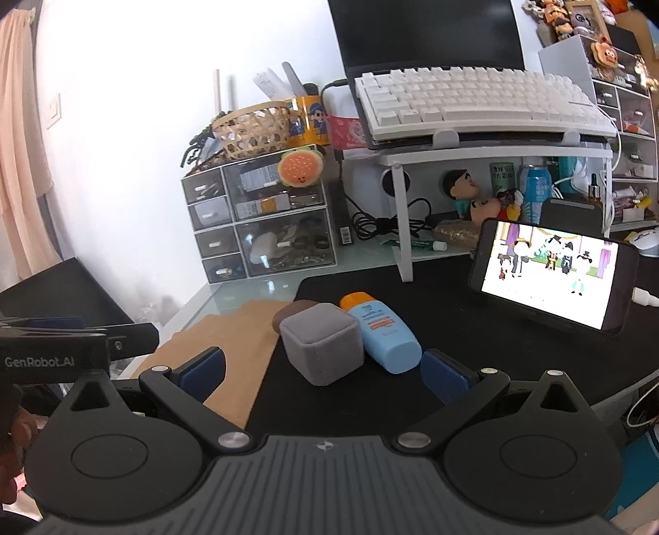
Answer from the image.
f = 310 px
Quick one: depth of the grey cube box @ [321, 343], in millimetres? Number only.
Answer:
206
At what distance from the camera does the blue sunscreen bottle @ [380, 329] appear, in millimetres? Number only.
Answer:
235
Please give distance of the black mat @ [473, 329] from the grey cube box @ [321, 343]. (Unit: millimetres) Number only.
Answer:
138
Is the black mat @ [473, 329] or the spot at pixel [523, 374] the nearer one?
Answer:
spot at pixel [523, 374]
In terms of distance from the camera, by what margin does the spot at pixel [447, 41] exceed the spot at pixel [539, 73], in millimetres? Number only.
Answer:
87
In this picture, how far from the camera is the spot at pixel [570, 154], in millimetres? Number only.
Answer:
262
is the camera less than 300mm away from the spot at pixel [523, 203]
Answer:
no
